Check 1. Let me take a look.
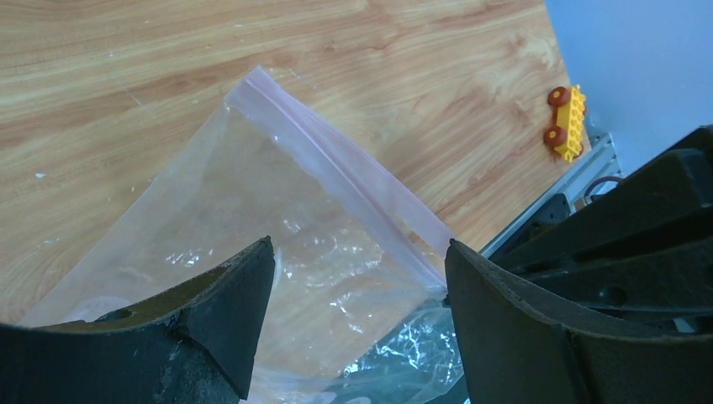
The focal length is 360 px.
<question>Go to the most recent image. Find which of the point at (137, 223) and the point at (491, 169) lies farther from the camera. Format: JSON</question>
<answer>{"value": "point at (491, 169)"}</answer>
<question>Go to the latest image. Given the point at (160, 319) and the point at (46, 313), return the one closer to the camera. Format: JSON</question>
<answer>{"value": "point at (160, 319)"}</answer>
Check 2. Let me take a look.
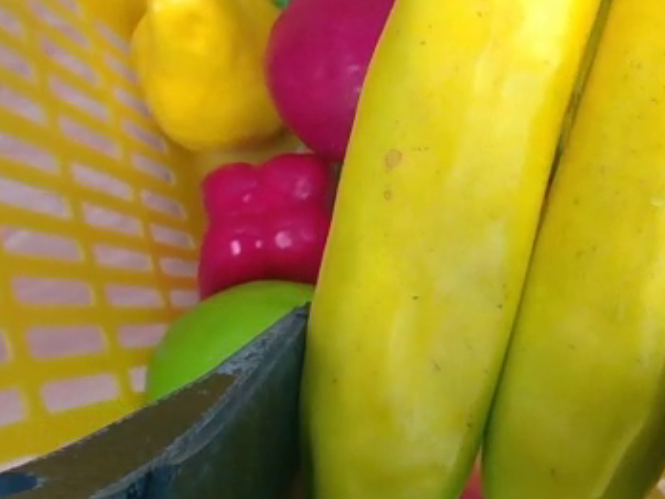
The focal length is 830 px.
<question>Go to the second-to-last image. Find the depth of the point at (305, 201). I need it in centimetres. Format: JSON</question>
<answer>{"value_cm": 30.9}</answer>
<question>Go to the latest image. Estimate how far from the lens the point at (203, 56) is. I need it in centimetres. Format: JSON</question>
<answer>{"value_cm": 33.2}</answer>
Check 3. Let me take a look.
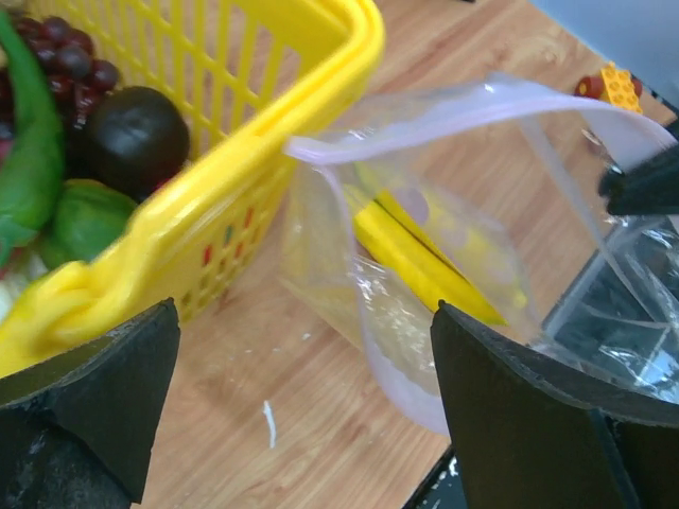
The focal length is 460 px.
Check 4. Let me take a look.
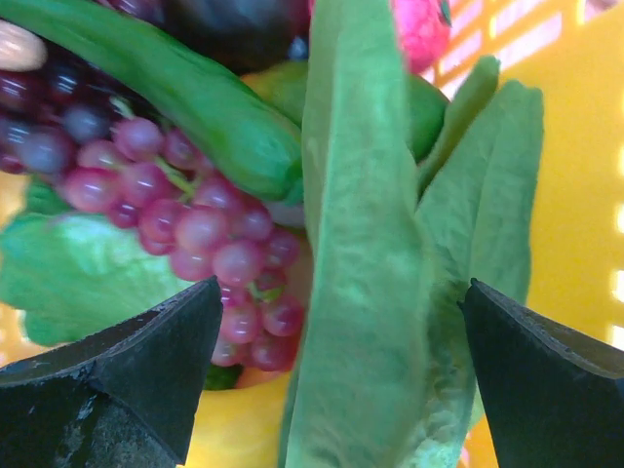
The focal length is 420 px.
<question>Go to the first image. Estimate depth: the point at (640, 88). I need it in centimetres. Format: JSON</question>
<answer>{"value_cm": 57.0}</answer>
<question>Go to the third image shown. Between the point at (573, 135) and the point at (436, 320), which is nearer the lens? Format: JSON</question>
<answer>{"value": "point at (436, 320)"}</answer>
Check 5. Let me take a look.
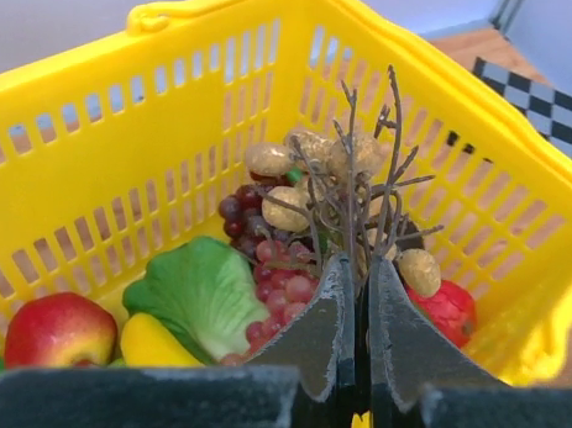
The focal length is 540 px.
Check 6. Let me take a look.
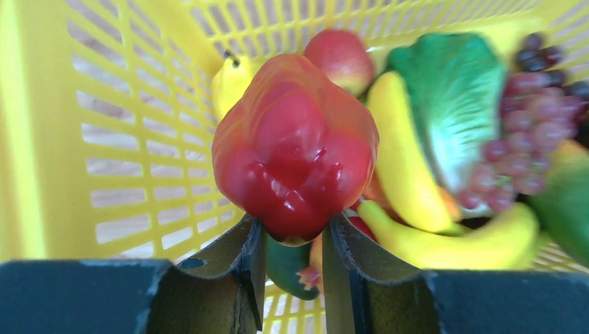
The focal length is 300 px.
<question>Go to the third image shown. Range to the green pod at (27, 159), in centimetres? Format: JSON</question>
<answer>{"value_cm": 22.3}</answer>
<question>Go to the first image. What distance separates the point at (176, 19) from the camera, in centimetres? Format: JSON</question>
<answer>{"value_cm": 26.3}</answer>
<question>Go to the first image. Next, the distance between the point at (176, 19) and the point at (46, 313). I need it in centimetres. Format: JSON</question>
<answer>{"value_cm": 21.2}</answer>
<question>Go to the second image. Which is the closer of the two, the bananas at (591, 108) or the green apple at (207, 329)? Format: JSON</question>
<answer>{"value": "bananas"}</answer>
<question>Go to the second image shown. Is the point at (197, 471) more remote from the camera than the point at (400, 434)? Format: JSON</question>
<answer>{"value": false}</answer>
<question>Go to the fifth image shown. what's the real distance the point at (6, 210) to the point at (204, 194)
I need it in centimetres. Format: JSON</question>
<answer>{"value_cm": 17.1}</answer>
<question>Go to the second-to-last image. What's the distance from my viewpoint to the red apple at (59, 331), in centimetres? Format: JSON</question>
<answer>{"value_cm": 40.1}</answer>
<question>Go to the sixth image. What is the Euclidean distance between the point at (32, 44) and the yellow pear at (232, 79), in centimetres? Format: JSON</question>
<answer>{"value_cm": 15.7}</answer>
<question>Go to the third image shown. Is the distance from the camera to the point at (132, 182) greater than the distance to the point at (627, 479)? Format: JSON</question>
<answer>{"value": true}</answer>
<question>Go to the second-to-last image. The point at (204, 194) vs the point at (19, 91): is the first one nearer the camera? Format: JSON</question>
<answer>{"value": false}</answer>
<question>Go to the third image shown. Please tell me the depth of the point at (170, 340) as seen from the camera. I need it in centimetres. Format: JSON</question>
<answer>{"value_cm": 13.6}</answer>
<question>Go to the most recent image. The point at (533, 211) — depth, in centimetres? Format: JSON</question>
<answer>{"value_cm": 25.3}</answer>
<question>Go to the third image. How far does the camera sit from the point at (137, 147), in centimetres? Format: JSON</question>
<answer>{"value_cm": 26.4}</answer>
